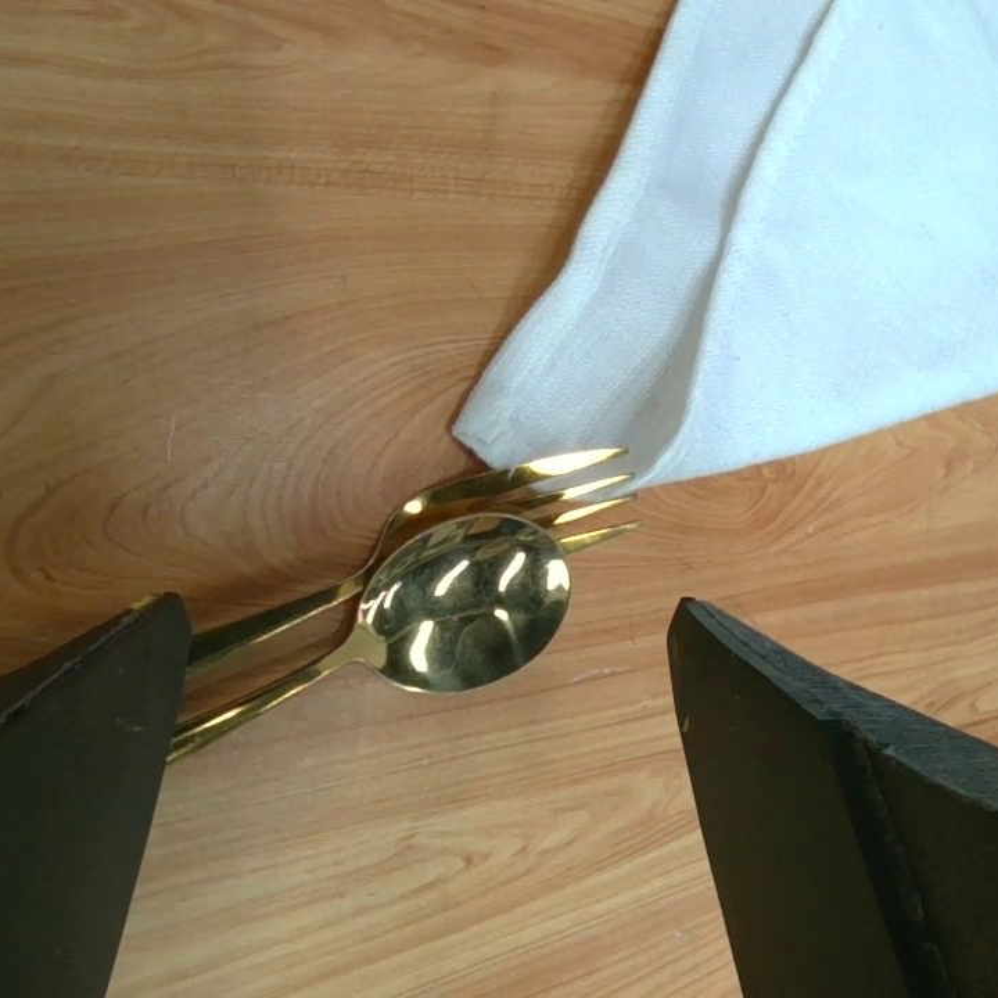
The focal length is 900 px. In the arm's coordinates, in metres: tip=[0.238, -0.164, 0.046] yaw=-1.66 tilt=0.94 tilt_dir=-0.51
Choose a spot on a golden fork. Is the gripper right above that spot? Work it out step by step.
Golden fork: pixel (495, 489)
Going straight down, the gripper lands at: (335, 592)
Error right in the image ≈ 0.038 m
Error up in the image ≈ 0.021 m
Image right, in the arm's axes = (cos(yaw), sin(yaw)) = (cos(-1.66), sin(-1.66)) = (-0.089, -0.996)
Image up, in the arm's axes = (-sin(yaw), cos(yaw)) = (0.996, -0.089)
Move = error right * image right + error up * image up = 0.038 * (-0.089, -0.996) + 0.021 * (0.996, -0.089) = (0.018, -0.040) m
Goal = tip + move = (0.238, -0.164) + (0.018, -0.040) = (0.256, -0.204) m
Distance to move = sqrt(0.018^2 + (-0.040)^2) = 0.044 m
Lined up (within 0.02 m)? 0.044 >= 0.02, so no
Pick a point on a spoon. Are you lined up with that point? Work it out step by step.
Spoon: pixel (465, 593)
Going straight down, the gripper lands at: (335, 592)
Error right in the image ≈ 0.026 m
Error up in the image ≈ 0.000 m
Image right, in the arm's axes = (cos(yaw), sin(yaw)) = (cos(-1.66), sin(-1.66)) = (-0.089, -0.996)
Image up, in the arm's axes = (-sin(yaw), cos(yaw)) = (0.996, -0.089)
Move = error right * image right + error up * image up = 0.026 * (-0.089, -0.996) + 0.000 * (0.996, -0.089) = (-0.002, -0.026) m
Goal = tip + move = (0.238, -0.164) + (-0.002, -0.026) = (0.236, -0.190) m
Distance to move = sqrt((-0.002)^2 + (-0.026)^2) = 0.026 m
Lined up (within 0.02 m)? 0.026 >= 0.02, so no
